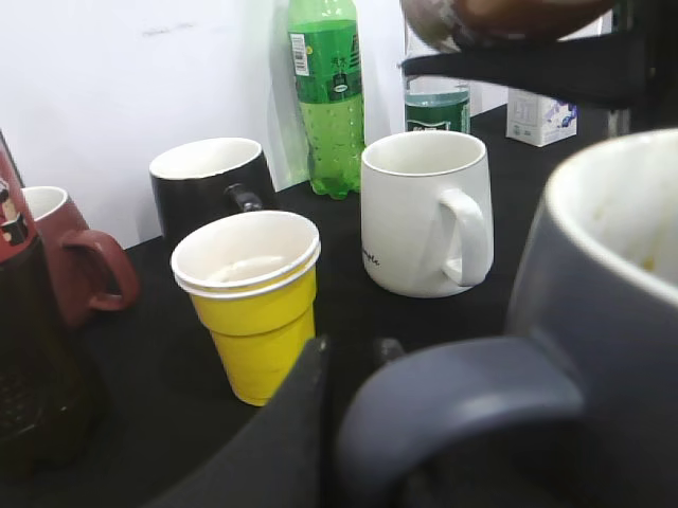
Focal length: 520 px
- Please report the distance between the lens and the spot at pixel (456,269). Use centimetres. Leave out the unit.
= 31.2
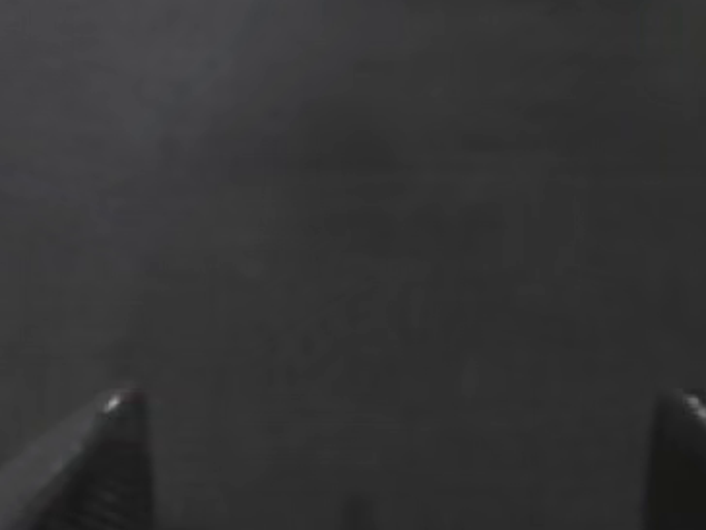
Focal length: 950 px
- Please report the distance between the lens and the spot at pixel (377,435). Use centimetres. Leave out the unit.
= 31.2
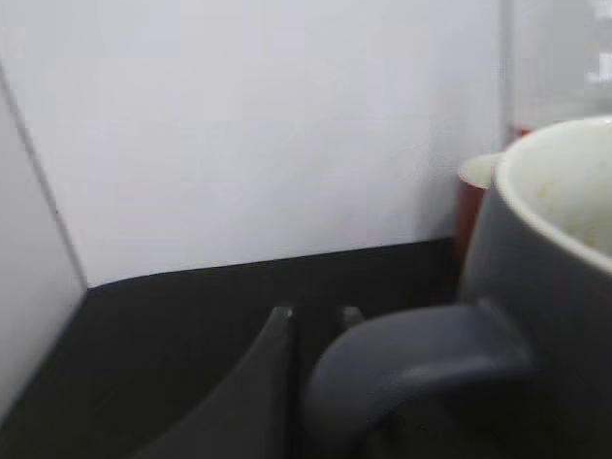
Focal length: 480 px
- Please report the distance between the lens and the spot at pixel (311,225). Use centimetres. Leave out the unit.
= 43.5
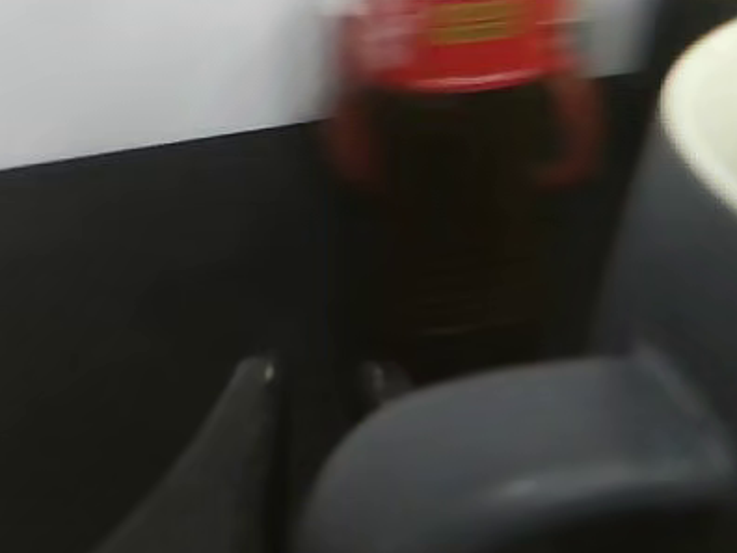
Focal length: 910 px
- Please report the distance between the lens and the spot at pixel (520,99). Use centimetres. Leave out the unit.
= 24.1
